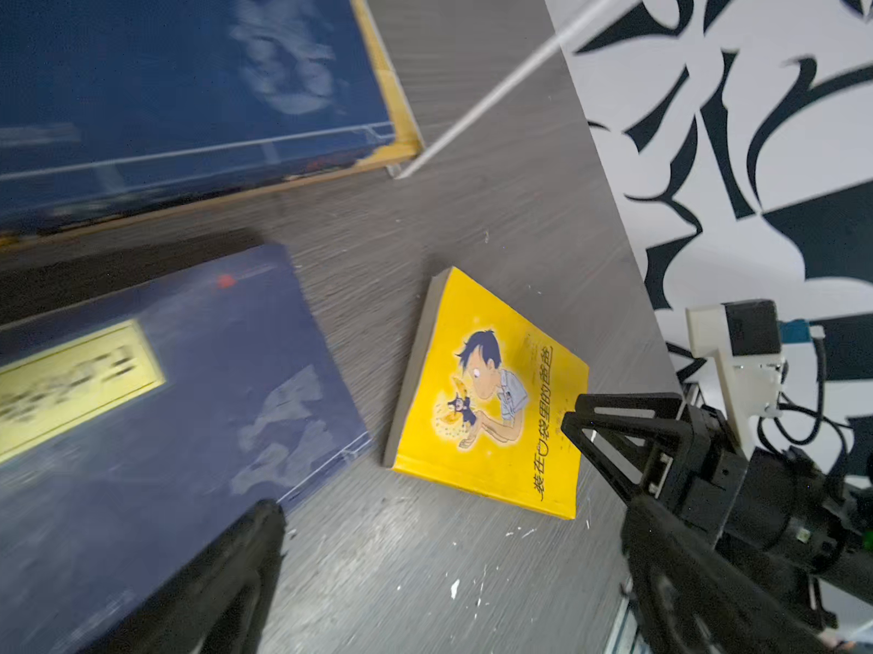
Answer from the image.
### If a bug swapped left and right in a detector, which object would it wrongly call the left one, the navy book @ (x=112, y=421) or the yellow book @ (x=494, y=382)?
the yellow book

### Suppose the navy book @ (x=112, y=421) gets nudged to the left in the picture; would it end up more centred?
no

